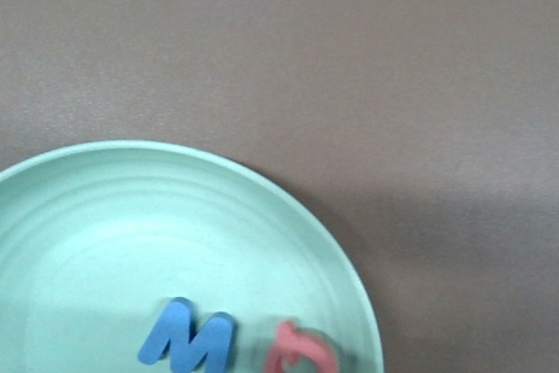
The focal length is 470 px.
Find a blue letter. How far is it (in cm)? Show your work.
Position in the image: (175, 336)
Opposite edges: (153, 327), (227, 352)
Apparent span = sqrt((227 - 153)**2 + (352 - 327)**2) = 78 px
True span ~ 3.4 cm
Distance from the camera = focal length * true span / apparent span = 470 * 3.4 / 78 = 20.5 cm
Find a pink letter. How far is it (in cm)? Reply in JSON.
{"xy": [293, 343], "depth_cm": 20.8}
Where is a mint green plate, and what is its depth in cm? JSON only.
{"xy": [52, 270], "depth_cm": 20.3}
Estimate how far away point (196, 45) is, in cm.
19.9
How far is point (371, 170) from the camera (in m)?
0.211
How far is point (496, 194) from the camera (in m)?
0.216
